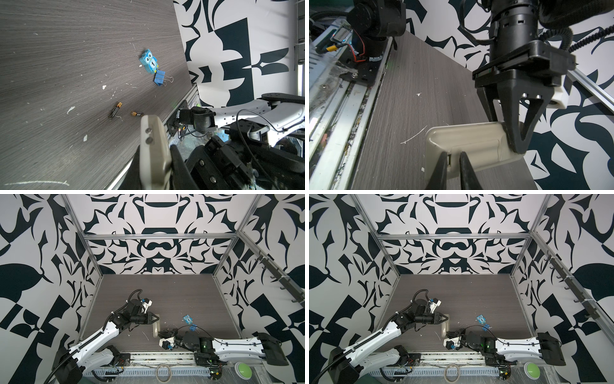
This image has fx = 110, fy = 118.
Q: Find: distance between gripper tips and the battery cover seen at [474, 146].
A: Close to 0.8 inches.
